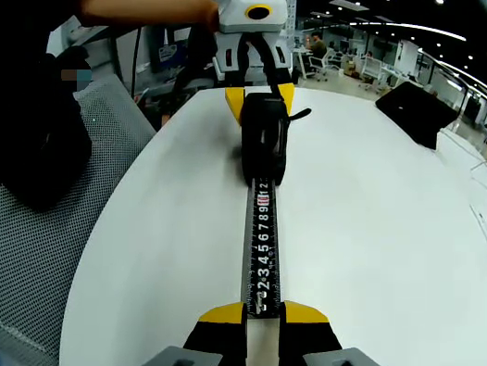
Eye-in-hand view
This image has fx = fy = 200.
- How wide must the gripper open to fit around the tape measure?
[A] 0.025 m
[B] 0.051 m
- A
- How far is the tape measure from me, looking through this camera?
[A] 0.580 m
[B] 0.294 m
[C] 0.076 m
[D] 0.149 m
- D
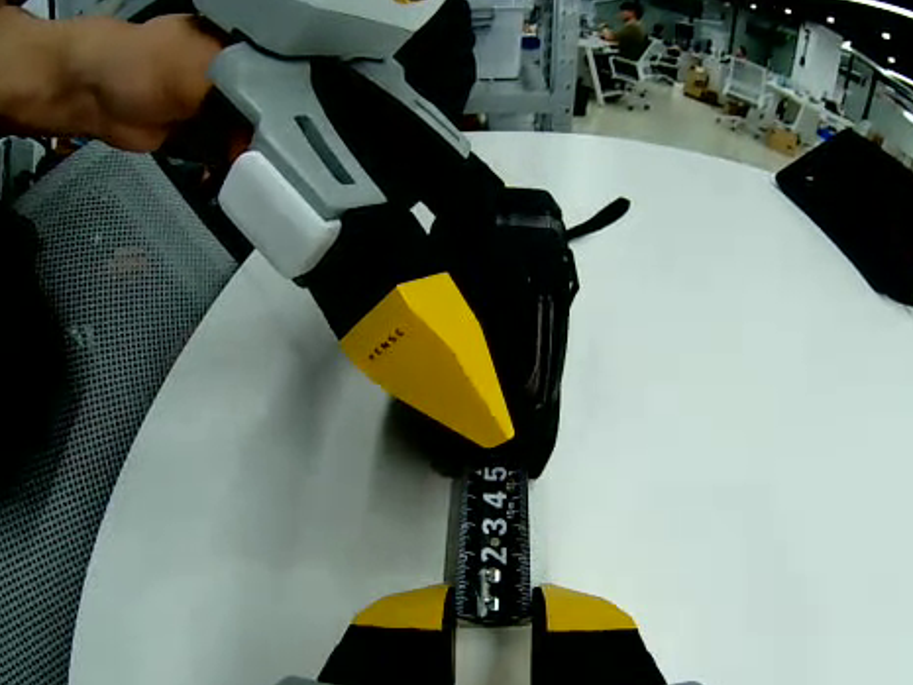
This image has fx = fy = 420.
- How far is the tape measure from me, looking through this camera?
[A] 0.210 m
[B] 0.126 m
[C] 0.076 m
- B
